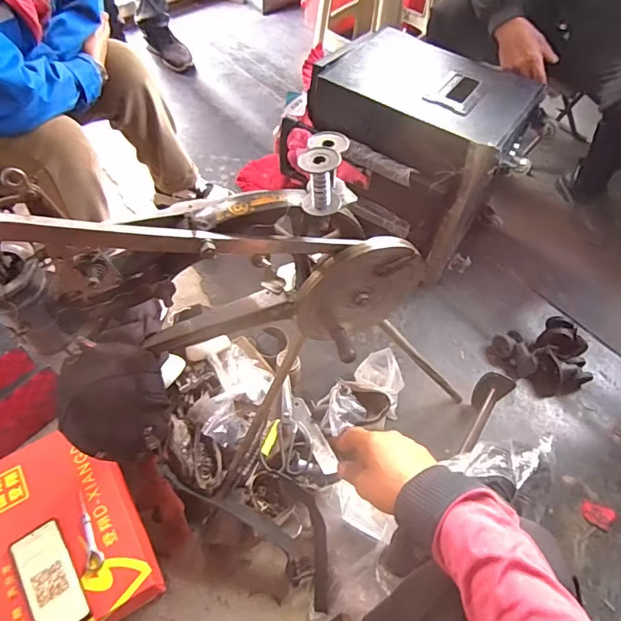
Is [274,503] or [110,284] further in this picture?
[274,503]

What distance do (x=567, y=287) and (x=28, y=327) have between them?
3.888 ft

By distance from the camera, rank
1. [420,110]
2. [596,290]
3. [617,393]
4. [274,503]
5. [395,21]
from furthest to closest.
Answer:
[395,21]
[596,290]
[617,393]
[420,110]
[274,503]

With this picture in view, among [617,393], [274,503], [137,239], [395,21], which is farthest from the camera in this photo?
[395,21]

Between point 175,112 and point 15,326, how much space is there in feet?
4.455

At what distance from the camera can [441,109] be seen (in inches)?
34.96

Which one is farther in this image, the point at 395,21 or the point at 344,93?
the point at 395,21

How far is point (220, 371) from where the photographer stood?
2.771 ft

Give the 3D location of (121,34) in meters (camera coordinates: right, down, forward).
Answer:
(-0.642, -0.931, 1.573)

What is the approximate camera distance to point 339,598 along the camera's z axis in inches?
28.63

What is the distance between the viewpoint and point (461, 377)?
3.323ft

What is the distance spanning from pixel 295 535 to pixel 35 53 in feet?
2.946

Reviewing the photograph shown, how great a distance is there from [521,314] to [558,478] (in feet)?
1.234

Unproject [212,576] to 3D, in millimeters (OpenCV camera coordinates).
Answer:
(-164, 442, 761)

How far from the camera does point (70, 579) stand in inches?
25.37

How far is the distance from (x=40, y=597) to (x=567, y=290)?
123.3 cm

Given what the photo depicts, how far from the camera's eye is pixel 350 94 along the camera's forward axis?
912 mm

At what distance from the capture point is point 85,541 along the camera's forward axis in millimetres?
679

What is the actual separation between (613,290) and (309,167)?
3.524 ft

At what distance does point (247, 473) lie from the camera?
0.802 m

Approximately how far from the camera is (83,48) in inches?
31.79

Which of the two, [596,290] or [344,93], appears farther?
[596,290]

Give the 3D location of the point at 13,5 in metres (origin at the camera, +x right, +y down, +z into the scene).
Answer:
(-0.421, -0.431, 0.649)
